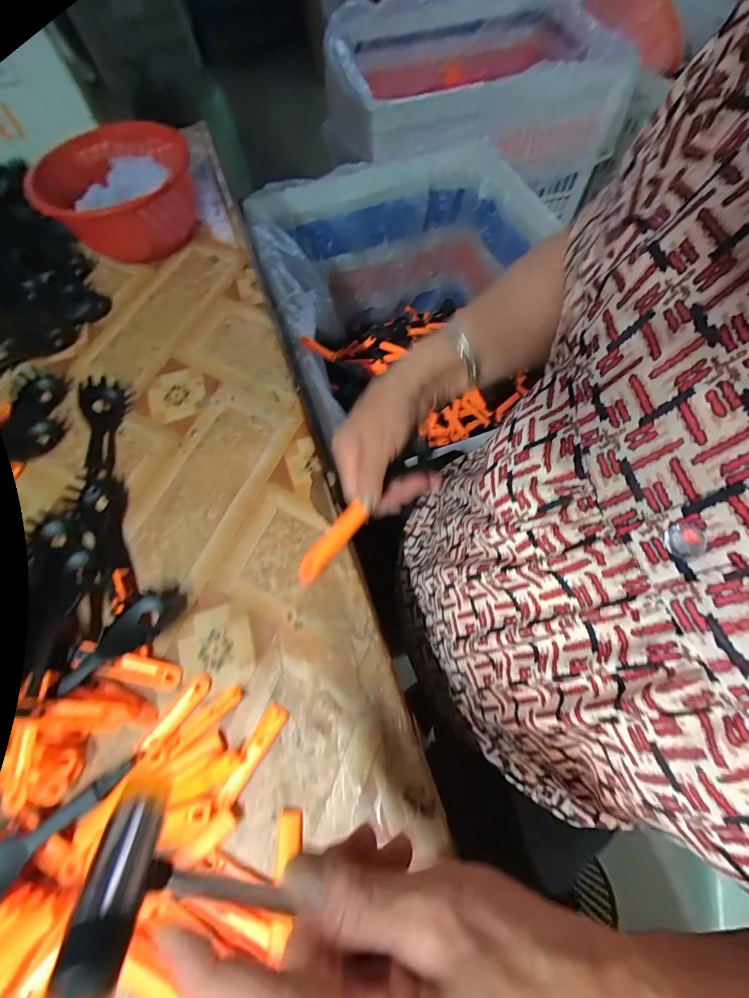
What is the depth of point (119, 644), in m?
0.28
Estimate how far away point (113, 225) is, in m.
0.43
